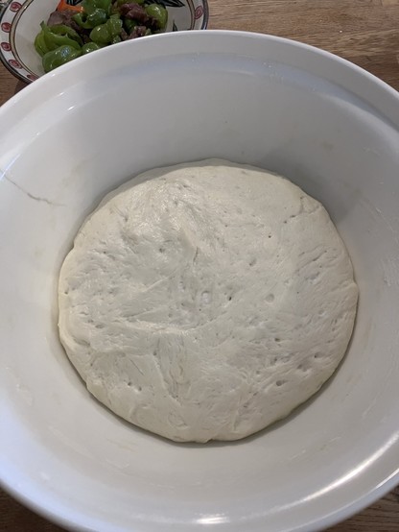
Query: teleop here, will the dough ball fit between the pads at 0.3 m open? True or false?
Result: true
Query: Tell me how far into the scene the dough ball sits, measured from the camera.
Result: approx. 0.563 m
